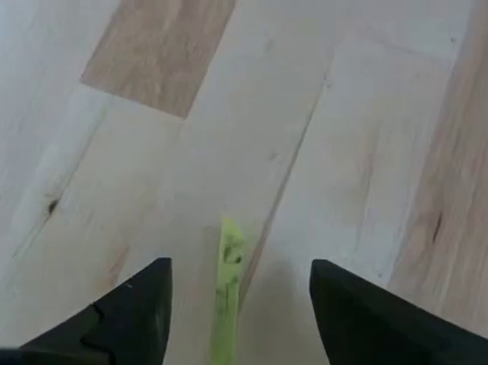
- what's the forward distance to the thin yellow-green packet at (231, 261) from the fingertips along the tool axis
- 0.8 in
